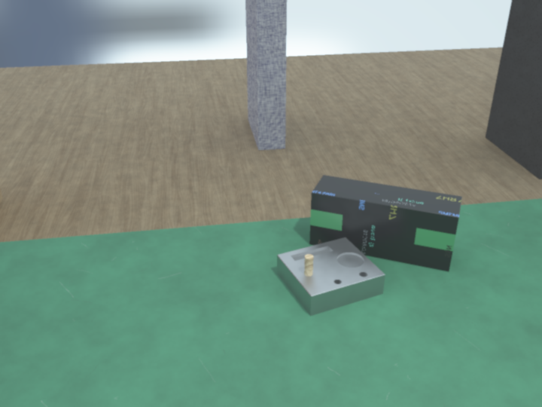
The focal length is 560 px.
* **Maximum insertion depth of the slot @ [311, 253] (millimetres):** 5mm
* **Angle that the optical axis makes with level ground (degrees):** 29 degrees
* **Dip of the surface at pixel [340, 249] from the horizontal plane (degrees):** 1 degree
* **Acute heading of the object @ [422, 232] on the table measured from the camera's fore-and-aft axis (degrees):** 70 degrees
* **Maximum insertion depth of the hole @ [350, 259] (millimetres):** 3mm
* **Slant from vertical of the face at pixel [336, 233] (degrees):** 0 degrees
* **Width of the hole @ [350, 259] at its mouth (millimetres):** 34mm
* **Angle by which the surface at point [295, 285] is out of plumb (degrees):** 0 degrees
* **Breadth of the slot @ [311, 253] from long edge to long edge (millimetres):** 13mm
